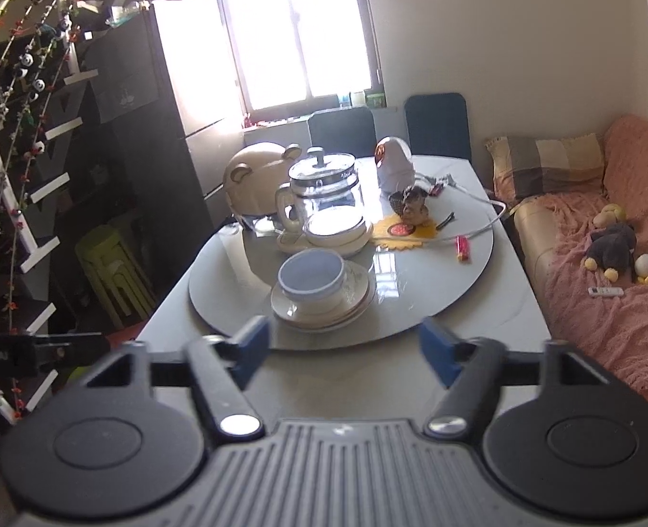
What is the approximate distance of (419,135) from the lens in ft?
6.032

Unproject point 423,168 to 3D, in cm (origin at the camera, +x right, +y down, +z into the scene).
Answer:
(36.3, -34.3, 122.6)

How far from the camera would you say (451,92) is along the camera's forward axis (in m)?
1.722

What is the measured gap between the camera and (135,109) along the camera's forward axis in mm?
1602

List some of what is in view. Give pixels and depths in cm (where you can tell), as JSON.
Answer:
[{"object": "round turntable", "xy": [435, 277], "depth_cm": 69.2}, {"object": "pale blue bowl", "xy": [312, 275], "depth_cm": 63.9}, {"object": "glass kettle", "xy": [322, 195]}]

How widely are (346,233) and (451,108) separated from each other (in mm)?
1386

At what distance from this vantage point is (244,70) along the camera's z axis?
2009mm

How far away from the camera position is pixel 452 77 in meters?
1.671

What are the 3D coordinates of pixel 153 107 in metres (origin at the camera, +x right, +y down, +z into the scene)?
(-0.905, -0.793, 1.567)

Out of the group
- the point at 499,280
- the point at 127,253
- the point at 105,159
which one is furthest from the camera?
the point at 105,159

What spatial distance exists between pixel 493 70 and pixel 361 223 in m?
1.484

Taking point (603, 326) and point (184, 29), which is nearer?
point (603, 326)

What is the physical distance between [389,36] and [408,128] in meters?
0.547

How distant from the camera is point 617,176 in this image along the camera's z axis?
53.54 inches

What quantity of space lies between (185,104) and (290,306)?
4.726ft

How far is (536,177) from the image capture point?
5.272 ft

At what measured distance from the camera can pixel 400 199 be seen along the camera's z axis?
87.6 centimetres

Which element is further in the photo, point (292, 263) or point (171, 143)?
point (171, 143)
